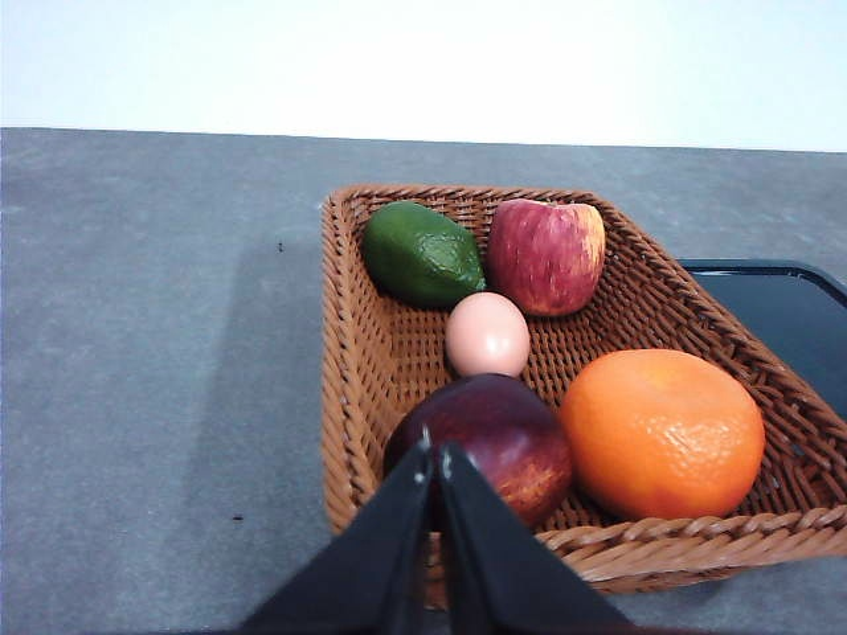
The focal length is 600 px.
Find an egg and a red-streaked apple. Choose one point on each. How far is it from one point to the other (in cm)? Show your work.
Egg: at (486, 338), depth ≈ 29.1 cm
Red-streaked apple: at (545, 248), depth ≈ 33.6 cm
Offset across the image ≈ 6.1 cm
Depth offset = 33.6 - 29.1 = 4.5 cm
Distance = √(offset across the image² + depth offset²) = √(6.1² + 4.5²) = 7.6 cm
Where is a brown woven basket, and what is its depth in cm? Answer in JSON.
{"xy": [598, 548], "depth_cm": 17.4}
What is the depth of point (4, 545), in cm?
22.7
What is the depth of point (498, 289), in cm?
36.2
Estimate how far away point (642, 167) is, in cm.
70.3
